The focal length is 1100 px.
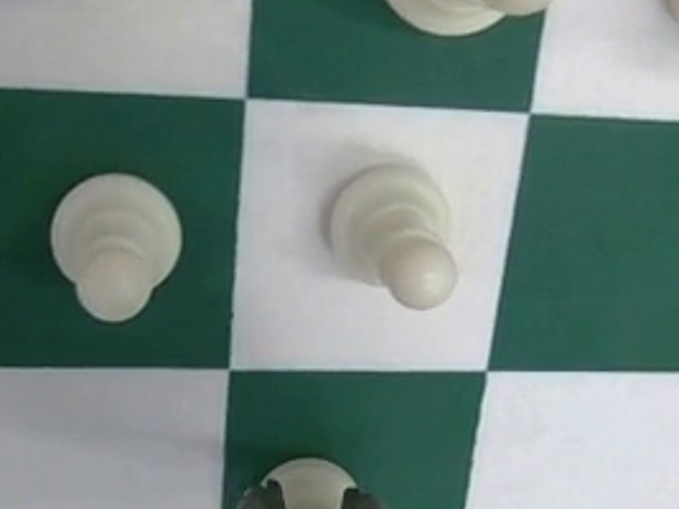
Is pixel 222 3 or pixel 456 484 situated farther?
pixel 456 484

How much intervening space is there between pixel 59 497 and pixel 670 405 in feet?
0.300

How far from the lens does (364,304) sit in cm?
15.2

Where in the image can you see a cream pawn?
(308,492)

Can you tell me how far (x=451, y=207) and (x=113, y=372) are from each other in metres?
0.051

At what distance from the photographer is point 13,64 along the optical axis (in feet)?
0.439

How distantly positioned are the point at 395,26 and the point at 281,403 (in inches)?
2.09

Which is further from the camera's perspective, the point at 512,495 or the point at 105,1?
the point at 512,495

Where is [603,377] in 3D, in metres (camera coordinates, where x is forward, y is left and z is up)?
(0.162, -0.039, -0.018)

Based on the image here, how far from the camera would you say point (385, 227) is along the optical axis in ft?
0.457

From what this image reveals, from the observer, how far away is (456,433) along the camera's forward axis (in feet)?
0.527

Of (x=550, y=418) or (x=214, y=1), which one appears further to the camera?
(x=550, y=418)

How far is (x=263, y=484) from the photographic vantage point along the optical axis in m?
0.143

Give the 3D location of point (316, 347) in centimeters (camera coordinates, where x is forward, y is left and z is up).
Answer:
(15.2, 0.3, -1.3)

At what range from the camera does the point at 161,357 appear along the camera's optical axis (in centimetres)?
14.9

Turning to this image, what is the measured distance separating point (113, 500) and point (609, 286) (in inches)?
3.03

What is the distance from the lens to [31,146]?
13.7 centimetres

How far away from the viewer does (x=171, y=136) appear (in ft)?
0.458
